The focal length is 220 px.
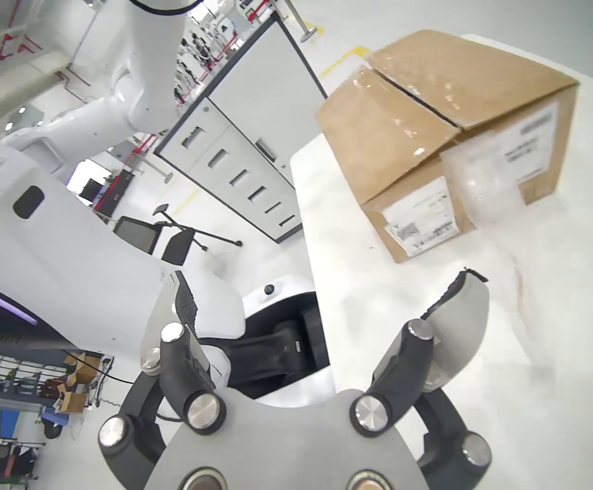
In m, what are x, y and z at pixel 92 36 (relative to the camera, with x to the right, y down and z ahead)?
(-3.294, -3.594, 3.143)

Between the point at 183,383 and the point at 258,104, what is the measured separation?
99.6 centimetres

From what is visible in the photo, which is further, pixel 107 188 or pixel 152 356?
pixel 107 188

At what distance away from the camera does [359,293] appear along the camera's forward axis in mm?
396

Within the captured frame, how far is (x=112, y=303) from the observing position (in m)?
0.369

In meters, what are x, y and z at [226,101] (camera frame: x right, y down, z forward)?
(-0.252, -0.570, 0.816)

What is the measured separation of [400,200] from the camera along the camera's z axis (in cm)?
27.2

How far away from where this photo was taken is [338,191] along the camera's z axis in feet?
1.788

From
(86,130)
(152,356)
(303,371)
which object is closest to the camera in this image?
(152,356)

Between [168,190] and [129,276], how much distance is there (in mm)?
3605

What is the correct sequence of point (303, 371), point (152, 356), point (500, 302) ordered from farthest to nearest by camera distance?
point (303, 371), point (500, 302), point (152, 356)

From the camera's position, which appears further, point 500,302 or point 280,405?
point 280,405

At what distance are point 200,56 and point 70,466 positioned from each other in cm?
544.7

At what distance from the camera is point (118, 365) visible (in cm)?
214.9

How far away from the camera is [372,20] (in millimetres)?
1992

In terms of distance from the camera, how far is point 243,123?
0.886 meters

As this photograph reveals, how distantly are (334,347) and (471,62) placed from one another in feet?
1.487

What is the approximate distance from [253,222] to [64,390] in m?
2.848

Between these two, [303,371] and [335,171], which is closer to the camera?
[335,171]

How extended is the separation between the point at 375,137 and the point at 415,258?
0.198m

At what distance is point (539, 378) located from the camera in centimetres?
22.6

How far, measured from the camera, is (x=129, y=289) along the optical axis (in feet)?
1.292

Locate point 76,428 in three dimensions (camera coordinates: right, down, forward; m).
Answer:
(-2.292, 1.826, 2.214)
